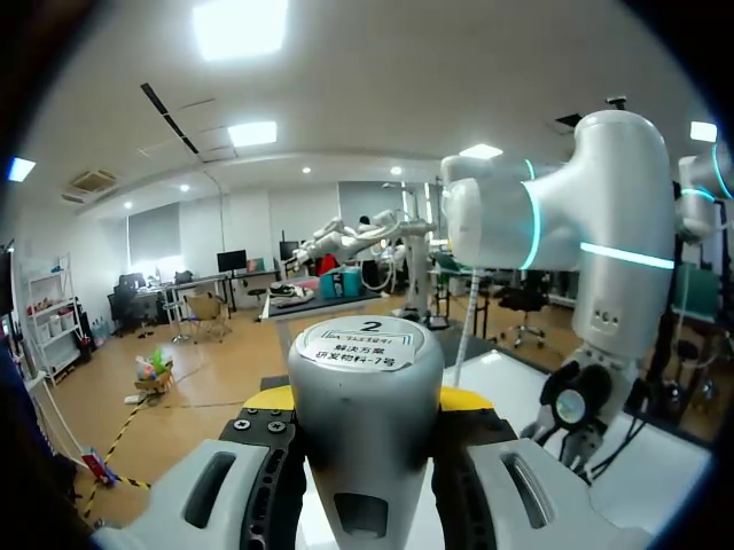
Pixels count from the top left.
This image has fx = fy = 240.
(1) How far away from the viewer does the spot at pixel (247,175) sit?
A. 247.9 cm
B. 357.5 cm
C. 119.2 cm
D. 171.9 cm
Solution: B. 357.5 cm
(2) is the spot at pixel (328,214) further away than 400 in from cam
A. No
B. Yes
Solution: A. No
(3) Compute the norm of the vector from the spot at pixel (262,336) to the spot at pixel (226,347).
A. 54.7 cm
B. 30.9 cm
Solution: A. 54.7 cm
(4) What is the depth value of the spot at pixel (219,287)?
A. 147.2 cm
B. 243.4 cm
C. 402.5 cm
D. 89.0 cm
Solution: C. 402.5 cm
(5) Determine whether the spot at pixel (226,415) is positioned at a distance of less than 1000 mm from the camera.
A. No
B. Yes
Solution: A. No
